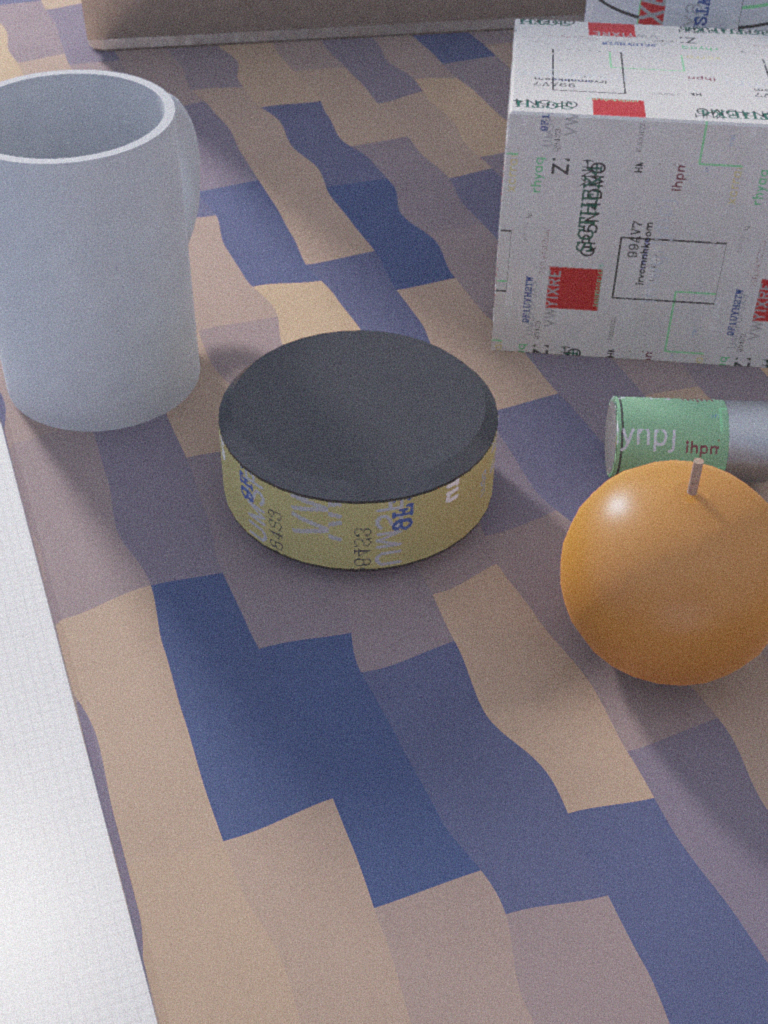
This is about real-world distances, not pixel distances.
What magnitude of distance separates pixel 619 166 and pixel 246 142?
23.6 centimetres

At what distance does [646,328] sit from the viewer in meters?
0.463

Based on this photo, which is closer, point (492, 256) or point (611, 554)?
point (611, 554)

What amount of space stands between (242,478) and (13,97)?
15.2 centimetres

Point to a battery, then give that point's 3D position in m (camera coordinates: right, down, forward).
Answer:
(688, 434), at (0.094, -0.024, 0.403)

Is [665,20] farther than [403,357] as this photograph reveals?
Yes

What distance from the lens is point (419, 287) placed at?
0.509 metres

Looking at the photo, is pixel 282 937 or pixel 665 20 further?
pixel 665 20

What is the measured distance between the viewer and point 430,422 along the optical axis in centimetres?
38.4

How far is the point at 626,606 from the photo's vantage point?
324 mm

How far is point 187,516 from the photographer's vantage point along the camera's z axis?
404 millimetres

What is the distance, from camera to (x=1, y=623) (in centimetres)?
153.6

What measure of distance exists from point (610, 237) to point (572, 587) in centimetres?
15.5

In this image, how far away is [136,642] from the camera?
1.194 feet

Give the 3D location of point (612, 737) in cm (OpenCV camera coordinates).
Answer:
(6.0, 5.9, 34.0)

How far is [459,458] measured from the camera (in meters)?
0.374

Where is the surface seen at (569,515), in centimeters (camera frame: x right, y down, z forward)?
(5.8, 0.1, 40.7)

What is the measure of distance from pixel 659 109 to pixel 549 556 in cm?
15.0
